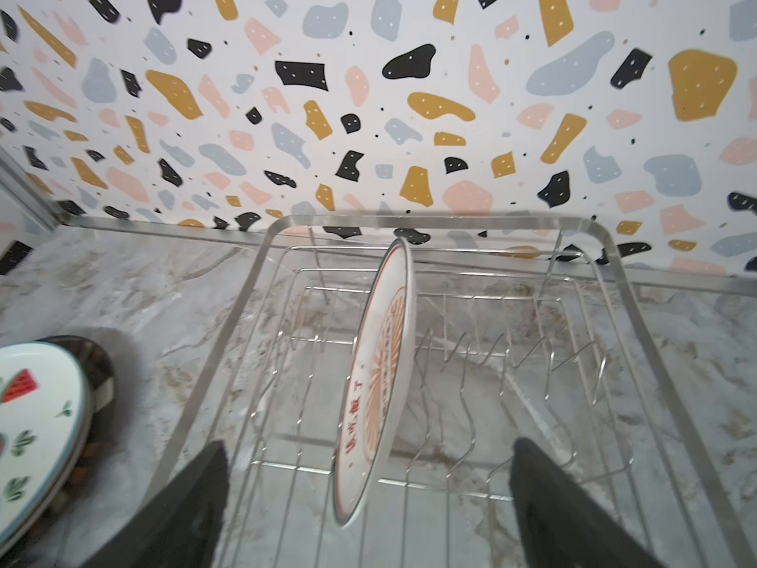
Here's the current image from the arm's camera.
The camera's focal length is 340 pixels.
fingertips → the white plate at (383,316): 0.179 metres
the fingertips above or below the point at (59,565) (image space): above
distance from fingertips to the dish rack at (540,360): 0.295 metres
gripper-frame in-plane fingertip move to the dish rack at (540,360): right by 0.166 metres / down by 0.140 metres
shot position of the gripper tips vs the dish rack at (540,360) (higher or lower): lower
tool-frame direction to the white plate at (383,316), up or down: down
